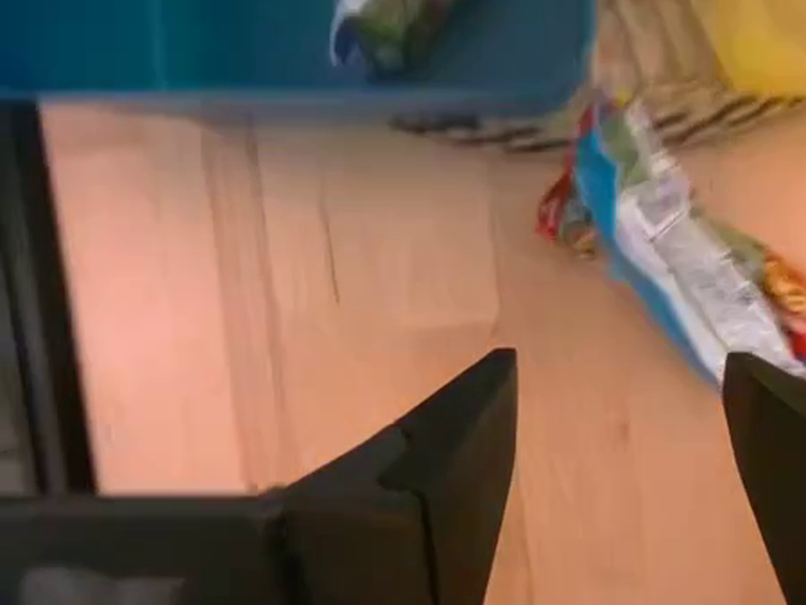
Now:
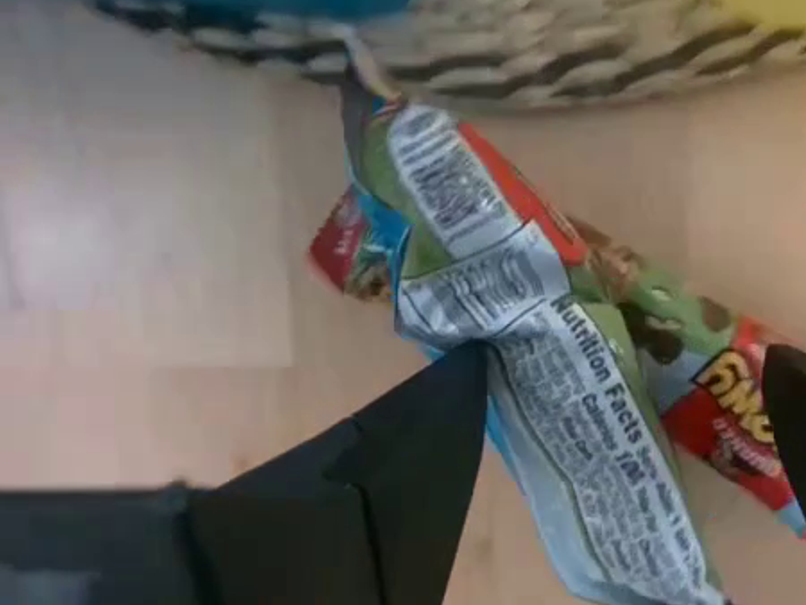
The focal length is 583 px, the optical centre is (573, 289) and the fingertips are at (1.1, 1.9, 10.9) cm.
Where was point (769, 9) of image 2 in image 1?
[765, 86]
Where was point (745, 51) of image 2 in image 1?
[753, 111]
